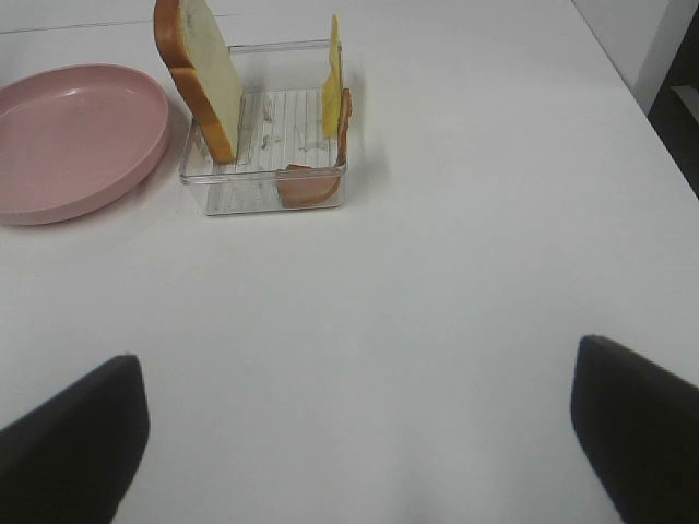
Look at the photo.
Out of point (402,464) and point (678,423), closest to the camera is point (678,423).
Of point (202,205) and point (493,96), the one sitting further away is point (493,96).
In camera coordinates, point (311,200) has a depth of 0.447 meters.
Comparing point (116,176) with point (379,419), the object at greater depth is point (116,176).
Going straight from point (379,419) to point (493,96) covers 0.347 meters.
